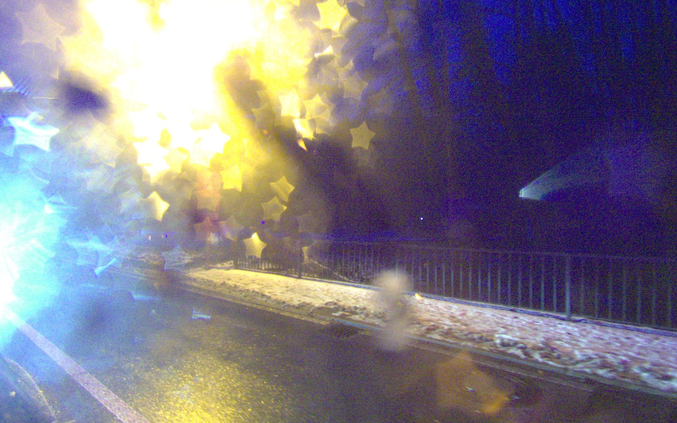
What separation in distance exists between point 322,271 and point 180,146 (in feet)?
25.8

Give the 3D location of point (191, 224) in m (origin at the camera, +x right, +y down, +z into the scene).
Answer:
(-18.58, 1.60, 45.89)

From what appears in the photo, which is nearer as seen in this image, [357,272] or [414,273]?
[357,272]

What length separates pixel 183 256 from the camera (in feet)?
45.4

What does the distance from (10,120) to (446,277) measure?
164ft

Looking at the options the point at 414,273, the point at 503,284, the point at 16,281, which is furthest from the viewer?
the point at 503,284

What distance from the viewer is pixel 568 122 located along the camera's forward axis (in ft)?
70.7

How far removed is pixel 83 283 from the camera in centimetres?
877

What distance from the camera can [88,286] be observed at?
27.0ft

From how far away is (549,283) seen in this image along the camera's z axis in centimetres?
1744

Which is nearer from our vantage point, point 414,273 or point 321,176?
point 414,273

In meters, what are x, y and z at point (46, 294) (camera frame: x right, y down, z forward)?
(-5.74, 1.59, 7.09)

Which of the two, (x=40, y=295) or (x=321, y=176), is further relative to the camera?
(x=321, y=176)

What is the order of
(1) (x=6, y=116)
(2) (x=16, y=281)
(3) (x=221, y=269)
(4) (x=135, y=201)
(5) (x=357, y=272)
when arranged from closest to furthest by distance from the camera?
1. (2) (x=16, y=281)
2. (3) (x=221, y=269)
3. (5) (x=357, y=272)
4. (1) (x=6, y=116)
5. (4) (x=135, y=201)

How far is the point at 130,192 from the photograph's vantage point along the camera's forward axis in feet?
181

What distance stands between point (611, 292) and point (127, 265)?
24327 millimetres

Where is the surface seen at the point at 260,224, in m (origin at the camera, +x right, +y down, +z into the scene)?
(-15.31, 2.50, 71.59)

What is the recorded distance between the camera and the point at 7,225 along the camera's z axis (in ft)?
125

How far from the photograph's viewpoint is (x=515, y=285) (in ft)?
53.8

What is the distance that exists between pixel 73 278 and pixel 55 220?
24500mm

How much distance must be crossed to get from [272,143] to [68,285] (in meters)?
8.55

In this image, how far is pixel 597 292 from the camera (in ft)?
61.0

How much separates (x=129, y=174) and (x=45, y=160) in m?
28.3
